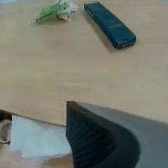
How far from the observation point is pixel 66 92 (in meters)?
0.192

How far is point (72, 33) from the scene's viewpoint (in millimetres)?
262

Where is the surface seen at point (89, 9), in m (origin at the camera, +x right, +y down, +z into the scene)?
(0.030, -0.175, 0.282)

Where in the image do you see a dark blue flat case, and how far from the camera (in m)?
(109, 24), 0.243 m

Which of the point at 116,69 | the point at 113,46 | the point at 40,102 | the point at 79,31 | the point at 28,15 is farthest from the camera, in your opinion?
the point at 28,15

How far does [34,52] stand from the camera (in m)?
0.230

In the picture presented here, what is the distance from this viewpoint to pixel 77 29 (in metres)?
0.269

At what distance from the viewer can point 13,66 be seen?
21.1 cm

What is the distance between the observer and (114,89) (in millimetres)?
198

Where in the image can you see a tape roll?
[2, 131]

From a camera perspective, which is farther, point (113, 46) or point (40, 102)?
point (113, 46)

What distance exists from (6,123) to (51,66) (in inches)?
6.63

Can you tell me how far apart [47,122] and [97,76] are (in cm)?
10.1

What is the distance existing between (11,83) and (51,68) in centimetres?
7.7

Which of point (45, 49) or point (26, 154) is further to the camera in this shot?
point (45, 49)

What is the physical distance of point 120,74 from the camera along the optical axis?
0.211 m

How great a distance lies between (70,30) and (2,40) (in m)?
0.184

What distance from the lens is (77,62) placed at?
221mm

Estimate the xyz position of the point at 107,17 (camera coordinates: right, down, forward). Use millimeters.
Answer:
(61, -134, 257)
